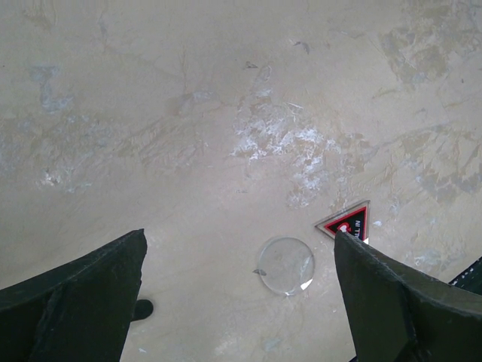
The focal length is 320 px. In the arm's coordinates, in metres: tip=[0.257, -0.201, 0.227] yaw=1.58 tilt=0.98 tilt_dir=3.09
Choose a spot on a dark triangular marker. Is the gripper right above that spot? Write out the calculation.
Dark triangular marker: at (349, 222)
Where the gripper would land: (228, 231)
Offset right in the picture ≈ 0.137 m
Offset up in the picture ≈ 0.012 m
Picture right, in the arm's axes = (cos(yaw), sin(yaw)) = (cos(1.58), sin(1.58)) = (-0.009, 1.000)
Picture up, in the arm's axes = (-sin(yaw), cos(yaw)) = (-1.000, -0.009)
Move = offset right × picture right + offset up × picture up = 0.137 × (-0.009, 1.000) + 0.012 × (-1.000, -0.009) = (-0.013, 0.137) m
New position = tip + move = (0.257, -0.201) + (-0.013, 0.137) = (0.244, -0.064) m
Length of the move = √((-0.013)² + 0.137²) = 0.138 m
Lined up (within 0.02 m)? 0.138 ≥ 0.02, so no
